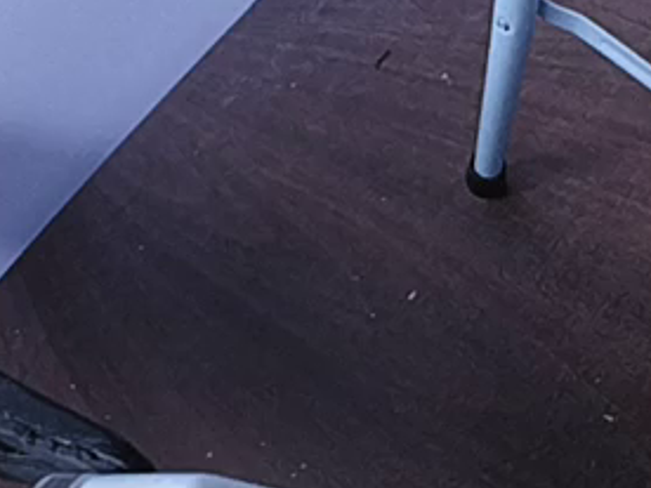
Operator: Point (267, 284) is further than point (319, 463) by how much? (Unit: inches) Just the number.
Robot: 3.7
Operator: How far back from point (395, 427) is point (352, 265) along the optical axis? (Unit: inches) Just the number.
Robot: 2.9
Operator: Which of point (317, 326) and point (560, 281) is at the greater distance from the camera?
Robot: point (317, 326)
Operator: I want to know how far point (411, 50) is from the camera. (Unit: inches) Just the number.
Robot: 19.6
Operator: How far is point (395, 427) from point (411, 50)? (Unit: inches) Just the number.
Robot: 10.2
